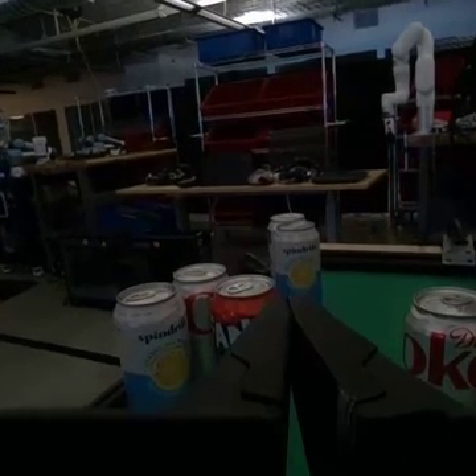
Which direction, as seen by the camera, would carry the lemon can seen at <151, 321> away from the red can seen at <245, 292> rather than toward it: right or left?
left

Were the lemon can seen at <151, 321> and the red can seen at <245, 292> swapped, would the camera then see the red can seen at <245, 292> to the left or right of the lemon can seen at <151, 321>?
left

